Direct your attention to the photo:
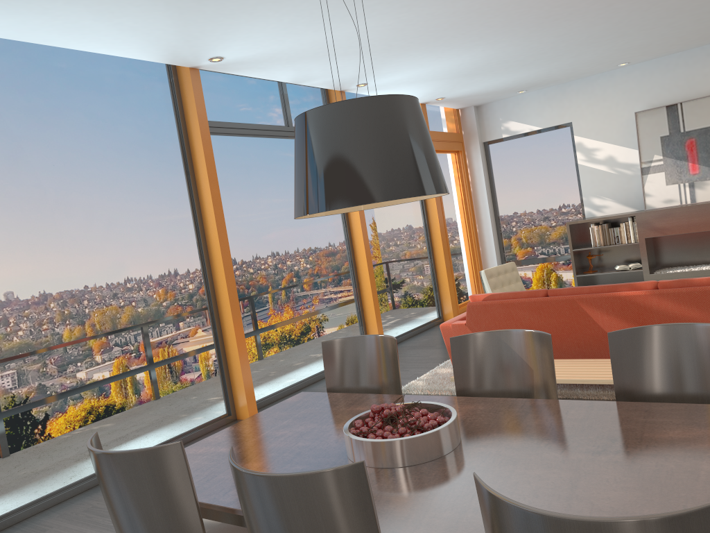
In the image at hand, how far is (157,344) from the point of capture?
5022mm

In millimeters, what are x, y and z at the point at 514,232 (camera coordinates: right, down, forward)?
(2537, -460, 9759)

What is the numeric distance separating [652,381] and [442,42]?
4269mm

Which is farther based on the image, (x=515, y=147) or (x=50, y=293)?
(x=515, y=147)

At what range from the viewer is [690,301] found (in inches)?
159

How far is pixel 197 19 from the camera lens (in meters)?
4.29

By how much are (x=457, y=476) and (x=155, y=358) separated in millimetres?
3627

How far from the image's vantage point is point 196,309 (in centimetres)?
539

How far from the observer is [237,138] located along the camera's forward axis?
600cm

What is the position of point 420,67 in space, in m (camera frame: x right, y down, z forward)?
(0.71, -2.10, 6.67)

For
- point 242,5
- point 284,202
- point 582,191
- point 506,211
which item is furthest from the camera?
point 506,211

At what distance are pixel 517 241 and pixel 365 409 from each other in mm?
7450

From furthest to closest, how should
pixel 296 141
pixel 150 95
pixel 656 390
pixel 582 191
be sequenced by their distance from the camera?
1. pixel 582 191
2. pixel 150 95
3. pixel 656 390
4. pixel 296 141

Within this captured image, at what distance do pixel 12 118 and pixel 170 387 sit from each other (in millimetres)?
2350

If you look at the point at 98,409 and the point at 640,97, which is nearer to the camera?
the point at 98,409

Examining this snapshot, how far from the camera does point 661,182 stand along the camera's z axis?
26.7 feet

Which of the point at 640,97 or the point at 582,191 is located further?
the point at 582,191

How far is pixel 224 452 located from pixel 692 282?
3249 mm

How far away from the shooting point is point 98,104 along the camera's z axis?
481 cm

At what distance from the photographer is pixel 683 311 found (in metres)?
4.09

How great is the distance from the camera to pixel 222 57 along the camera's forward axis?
5211 mm

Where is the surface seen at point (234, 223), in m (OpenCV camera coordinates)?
(-1.15, -0.35, 5.85)

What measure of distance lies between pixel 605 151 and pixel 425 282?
3.18 m
